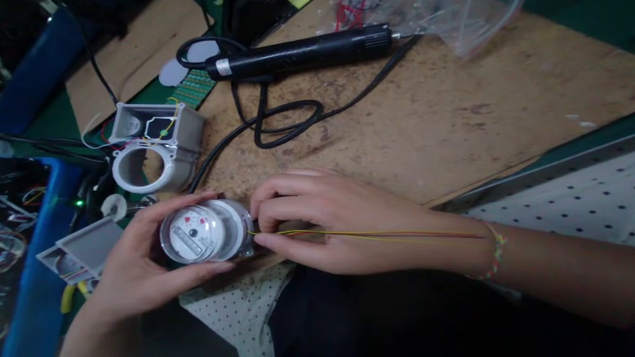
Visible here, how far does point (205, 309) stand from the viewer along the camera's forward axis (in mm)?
527

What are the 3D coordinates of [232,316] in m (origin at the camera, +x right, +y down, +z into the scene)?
(-0.167, 0.358, 0.494)

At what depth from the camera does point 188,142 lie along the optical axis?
0.292 meters

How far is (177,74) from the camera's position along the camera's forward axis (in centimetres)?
36.9

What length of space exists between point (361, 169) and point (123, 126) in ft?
0.957

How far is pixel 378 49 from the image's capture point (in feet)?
0.782

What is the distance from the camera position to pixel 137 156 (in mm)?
307

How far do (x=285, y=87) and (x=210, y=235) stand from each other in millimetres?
228

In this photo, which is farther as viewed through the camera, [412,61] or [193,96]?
[193,96]

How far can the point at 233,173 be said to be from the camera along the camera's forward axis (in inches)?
11.78

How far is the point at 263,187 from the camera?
0.663 ft

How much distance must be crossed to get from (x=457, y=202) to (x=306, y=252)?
277 mm

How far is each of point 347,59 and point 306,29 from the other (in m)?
0.097

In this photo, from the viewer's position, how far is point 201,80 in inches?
13.40

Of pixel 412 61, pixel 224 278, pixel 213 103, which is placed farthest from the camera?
pixel 213 103

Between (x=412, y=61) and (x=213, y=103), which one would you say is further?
(x=213, y=103)

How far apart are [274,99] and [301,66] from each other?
0.185 ft

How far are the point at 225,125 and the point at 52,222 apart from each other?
37.6cm

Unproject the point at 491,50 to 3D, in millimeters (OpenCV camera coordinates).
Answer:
(141, -141, 231)

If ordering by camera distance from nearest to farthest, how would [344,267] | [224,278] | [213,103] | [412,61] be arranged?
[344,267] → [412,61] → [224,278] → [213,103]

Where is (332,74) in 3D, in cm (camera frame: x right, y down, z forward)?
(1.5, -14.9, 27.2)

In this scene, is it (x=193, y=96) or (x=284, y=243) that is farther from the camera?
(x=193, y=96)

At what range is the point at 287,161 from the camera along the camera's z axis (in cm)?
27.6
